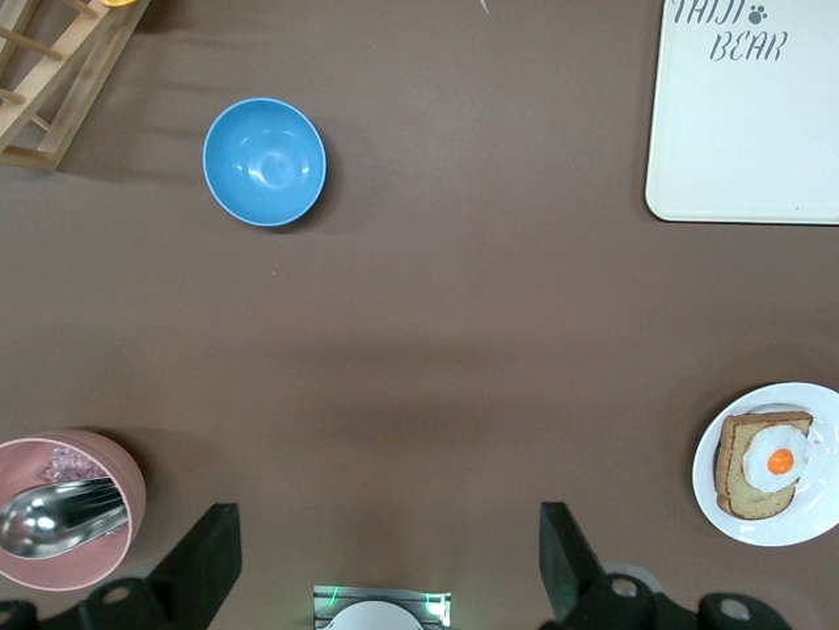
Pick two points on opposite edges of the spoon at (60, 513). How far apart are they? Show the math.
Actual size ≈ 8.4 cm
Edges: (55, 483), (67, 550)
Size in the image = √((67 - 55)² + (550 - 483)²) = 68 px
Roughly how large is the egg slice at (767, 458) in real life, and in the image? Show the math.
Actual size ≈ 8.4 cm
Edges: (743, 458), (808, 458)
Size in the image = 808 - 743 = 65 px
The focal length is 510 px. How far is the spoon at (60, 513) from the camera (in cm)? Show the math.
Distance from the camera = focal length × actual size / size in the image = 510 × 8.4 / 68 = 63.0 cm
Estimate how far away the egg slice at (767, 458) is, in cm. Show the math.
Distance from the camera = focal length × actual size / size in the image = 510 × 8.4 / 65 = 65.9 cm
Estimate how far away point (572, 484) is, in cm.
66.7
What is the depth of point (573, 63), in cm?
56.8
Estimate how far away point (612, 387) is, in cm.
64.1
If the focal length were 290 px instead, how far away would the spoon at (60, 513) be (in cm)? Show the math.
Distance from the camera = focal length × actual size / size in the image = 290 × 8.4 / 68 = 35.8 cm
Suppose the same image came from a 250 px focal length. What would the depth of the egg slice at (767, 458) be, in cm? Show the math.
Distance from the camera = focal length × actual size / size in the image = 250 × 8.4 / 65 = 32.3 cm
